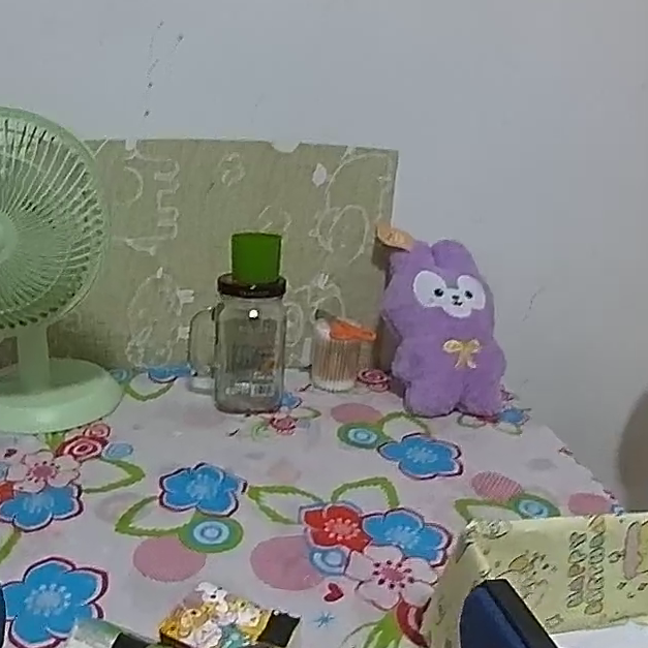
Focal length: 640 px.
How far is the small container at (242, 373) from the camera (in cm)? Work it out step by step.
True span ≈ 19.0 cm
Opposite edges: (235, 412), (239, 233)
Span in the image = sqrt((239 - 235)^2 + (412 - 233)^2) = 179 px
Distance = focal length * true span / span in the image = 640 * 19.0 / 179 = 67.9 cm
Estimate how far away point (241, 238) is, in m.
0.633
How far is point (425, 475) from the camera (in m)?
0.571
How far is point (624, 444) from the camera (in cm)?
90.0
